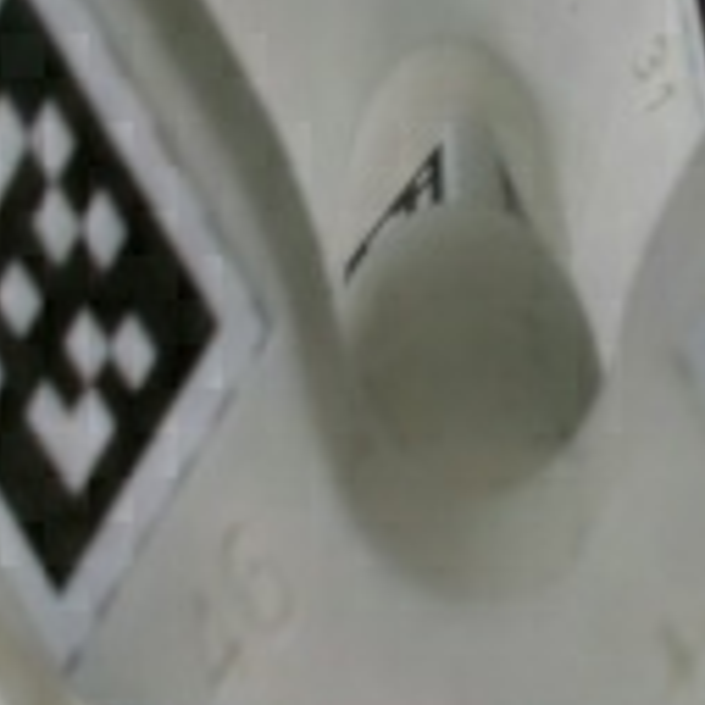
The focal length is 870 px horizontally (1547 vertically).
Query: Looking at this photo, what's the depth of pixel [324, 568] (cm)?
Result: Around 6.8cm.
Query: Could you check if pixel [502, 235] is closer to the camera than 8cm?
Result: No.
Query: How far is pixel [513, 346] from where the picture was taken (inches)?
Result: Around 4.0in.
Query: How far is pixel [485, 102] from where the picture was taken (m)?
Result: Around 0.158m.
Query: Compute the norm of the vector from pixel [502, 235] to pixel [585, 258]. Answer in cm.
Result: Around 7.1cm.
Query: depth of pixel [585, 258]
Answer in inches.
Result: Around 6.9in.
